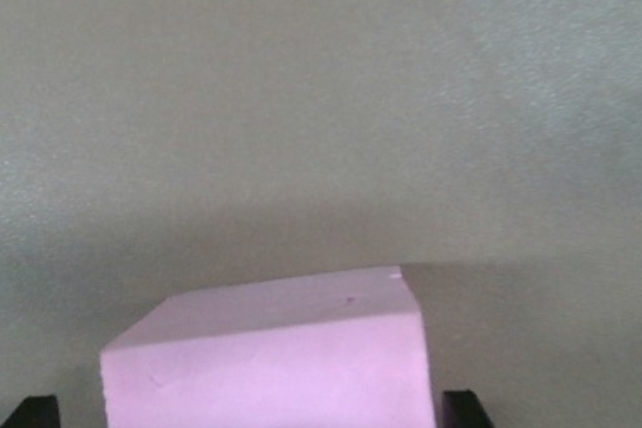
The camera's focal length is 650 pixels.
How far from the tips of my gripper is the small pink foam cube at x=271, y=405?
53 millimetres.
